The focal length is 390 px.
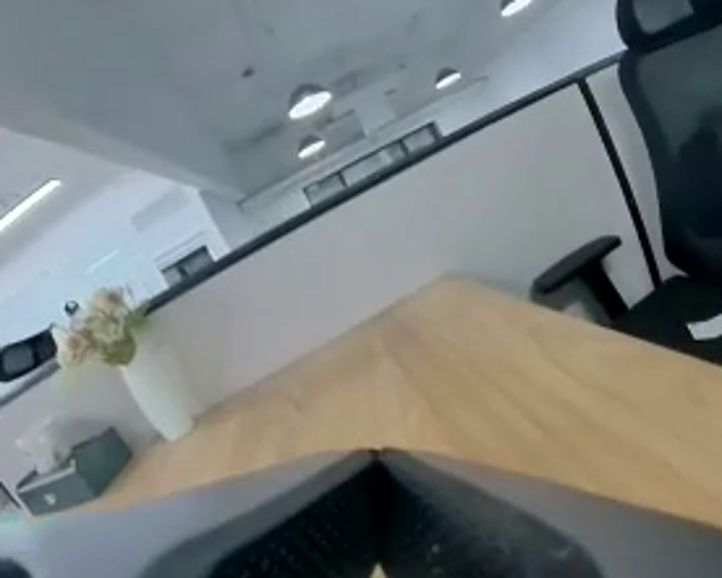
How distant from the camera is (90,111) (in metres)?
2.073

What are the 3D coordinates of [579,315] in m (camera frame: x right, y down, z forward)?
(0.558, 0.076, 0.934)

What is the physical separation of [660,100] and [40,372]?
1.526 meters

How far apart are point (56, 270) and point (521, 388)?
567.5cm

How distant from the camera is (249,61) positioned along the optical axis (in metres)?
4.266

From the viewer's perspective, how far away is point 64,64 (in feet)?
5.947

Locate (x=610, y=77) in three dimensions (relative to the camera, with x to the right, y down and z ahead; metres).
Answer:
(0.647, -0.537, 0.821)

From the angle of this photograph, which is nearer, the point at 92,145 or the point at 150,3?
the point at 92,145

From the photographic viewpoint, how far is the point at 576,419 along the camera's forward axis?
0.283 metres

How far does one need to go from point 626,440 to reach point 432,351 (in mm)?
311

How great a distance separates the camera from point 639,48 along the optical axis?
671 mm

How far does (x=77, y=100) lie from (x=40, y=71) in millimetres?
352

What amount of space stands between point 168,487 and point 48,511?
1.260 ft

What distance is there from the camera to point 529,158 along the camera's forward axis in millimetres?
823

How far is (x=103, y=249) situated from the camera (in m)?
4.463

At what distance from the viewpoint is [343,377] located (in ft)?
2.004

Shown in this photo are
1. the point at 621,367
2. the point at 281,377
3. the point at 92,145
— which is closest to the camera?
the point at 621,367

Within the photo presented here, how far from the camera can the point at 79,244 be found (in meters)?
4.380

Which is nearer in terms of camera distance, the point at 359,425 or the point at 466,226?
the point at 359,425

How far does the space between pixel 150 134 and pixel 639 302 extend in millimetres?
3633

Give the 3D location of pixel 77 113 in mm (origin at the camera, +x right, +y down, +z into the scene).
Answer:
(-1685, -988, 1905)

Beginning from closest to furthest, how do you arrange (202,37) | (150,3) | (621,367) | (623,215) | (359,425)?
(621,367) < (359,425) < (623,215) < (150,3) < (202,37)
